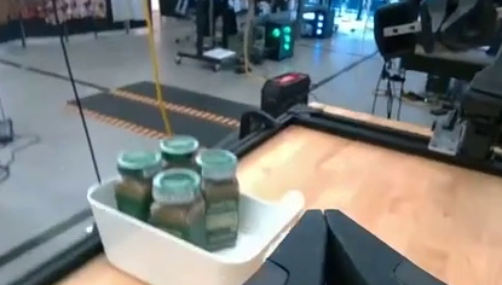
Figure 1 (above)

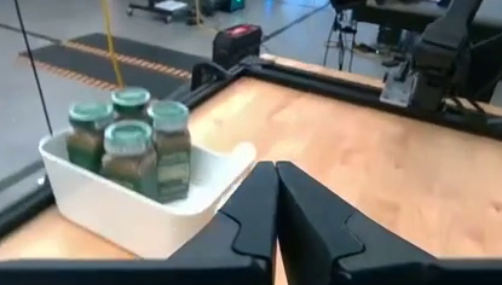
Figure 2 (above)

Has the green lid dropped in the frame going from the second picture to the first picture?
yes
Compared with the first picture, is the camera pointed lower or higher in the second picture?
lower
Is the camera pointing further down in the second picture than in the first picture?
yes
